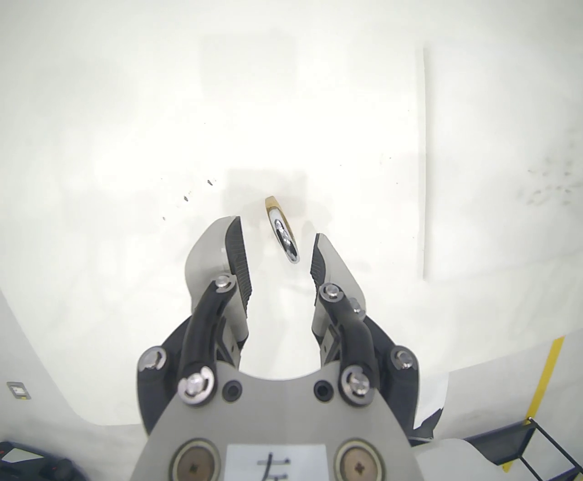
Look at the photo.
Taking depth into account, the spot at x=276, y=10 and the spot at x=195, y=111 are 8.8 centimetres apart.
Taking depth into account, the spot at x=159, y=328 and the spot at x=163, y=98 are 20.0 centimetres apart.
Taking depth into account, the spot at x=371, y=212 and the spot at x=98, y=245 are 23.5 centimetres apart.
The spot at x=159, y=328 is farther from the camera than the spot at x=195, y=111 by 5.5 centimetres.
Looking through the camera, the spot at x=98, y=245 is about 17.9 centimetres away.
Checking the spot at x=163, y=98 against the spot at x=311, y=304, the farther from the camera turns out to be the spot at x=311, y=304.
